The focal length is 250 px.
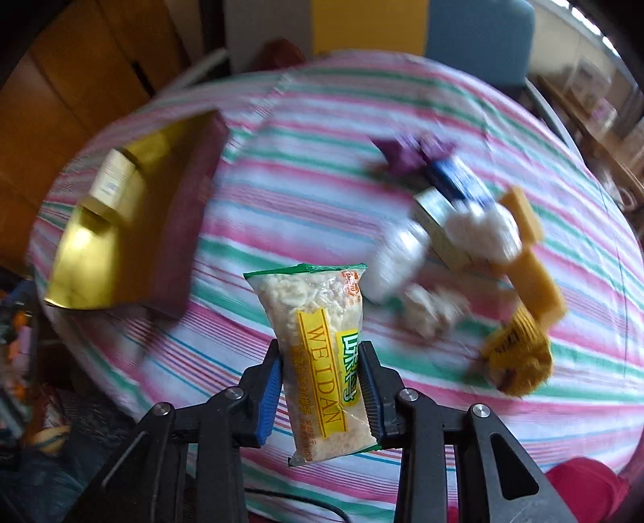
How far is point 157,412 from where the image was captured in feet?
0.21

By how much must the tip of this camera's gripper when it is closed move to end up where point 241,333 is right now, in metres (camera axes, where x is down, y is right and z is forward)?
(0.006, -0.066, 0.065)

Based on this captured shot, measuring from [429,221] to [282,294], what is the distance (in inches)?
5.41

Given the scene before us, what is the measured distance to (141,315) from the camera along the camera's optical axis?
8.17 inches

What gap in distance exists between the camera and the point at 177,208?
0.657 feet

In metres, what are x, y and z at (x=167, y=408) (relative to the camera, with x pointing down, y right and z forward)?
(0.045, -0.054, 0.066)

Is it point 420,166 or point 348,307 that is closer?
point 348,307

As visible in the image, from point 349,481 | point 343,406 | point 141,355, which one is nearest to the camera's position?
point 343,406

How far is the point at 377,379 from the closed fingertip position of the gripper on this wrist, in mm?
46

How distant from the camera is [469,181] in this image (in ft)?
0.69

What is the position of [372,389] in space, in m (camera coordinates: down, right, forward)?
(0.040, 0.019, 0.084)

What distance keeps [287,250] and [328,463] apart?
183mm

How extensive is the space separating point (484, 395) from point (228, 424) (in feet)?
0.64

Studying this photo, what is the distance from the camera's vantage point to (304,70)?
0.33 meters

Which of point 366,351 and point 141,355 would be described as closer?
point 366,351

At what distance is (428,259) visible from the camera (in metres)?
0.21

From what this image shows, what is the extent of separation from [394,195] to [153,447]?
0.26 meters

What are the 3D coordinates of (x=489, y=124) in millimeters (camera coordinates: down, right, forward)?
(-241, 258, 253)

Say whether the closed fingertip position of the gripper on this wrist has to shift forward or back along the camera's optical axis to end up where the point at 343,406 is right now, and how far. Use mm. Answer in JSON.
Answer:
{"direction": "back", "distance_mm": 28}

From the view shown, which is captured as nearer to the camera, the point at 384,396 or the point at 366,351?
the point at 384,396

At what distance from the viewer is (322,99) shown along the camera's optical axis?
306mm

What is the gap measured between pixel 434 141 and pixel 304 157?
0.15 meters

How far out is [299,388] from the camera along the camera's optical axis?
0.10 m

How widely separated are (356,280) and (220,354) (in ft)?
0.46

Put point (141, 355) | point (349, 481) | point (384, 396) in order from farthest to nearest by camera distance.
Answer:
point (141, 355), point (349, 481), point (384, 396)

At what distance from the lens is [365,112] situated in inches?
11.26

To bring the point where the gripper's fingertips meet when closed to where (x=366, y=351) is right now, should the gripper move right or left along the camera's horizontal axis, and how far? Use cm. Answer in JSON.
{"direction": "right", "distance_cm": 1.9}
